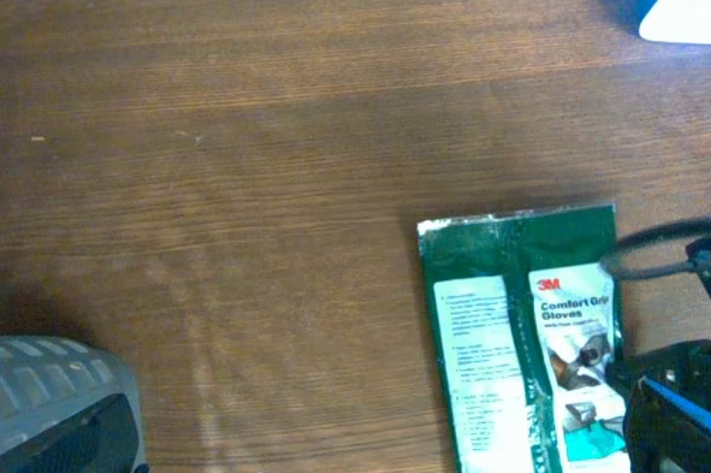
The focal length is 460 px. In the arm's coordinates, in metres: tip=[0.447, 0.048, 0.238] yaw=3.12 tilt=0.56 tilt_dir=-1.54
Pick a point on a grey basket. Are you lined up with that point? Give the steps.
Grey basket: at (2, 384)
Going straight down, the gripper lands at: (380, 337)
Error right in the image ~ -0.184 m
Error up in the image ~ -0.017 m
Image right, in the arm's axes = (cos(yaw), sin(yaw)) = (cos(3.12), sin(3.12)) = (-1.000, 0.022)
Image up, in the arm's axes = (-sin(yaw), cos(yaw)) = (-0.022, -1.000)
Move = error right * image right + error up * image up = -0.184 * (-1.000, 0.022) + (-0.017) * (-0.022, -1.000) = (0.184, 0.013) m
Goal = tip + move = (0.447, 0.048) + (0.184, 0.013) = (0.631, 0.061) m
Distance to move = sqrt(0.184**2 + 0.013**2) = 0.184 m
Lined up (within 0.02 m)? 0.184 >= 0.02, so no
